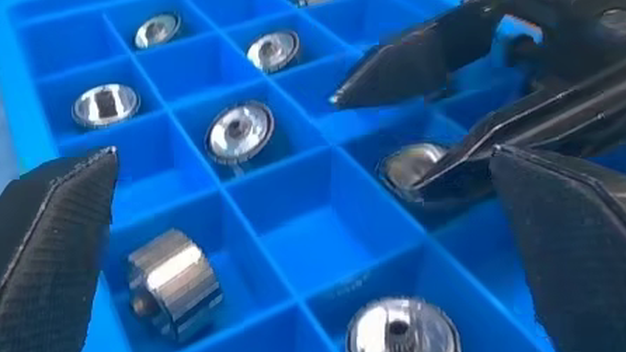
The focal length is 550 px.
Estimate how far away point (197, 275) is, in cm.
18.7
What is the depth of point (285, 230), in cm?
23.3
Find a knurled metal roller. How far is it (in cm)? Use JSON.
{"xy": [174, 286], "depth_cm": 18.3}
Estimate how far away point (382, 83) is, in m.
0.226
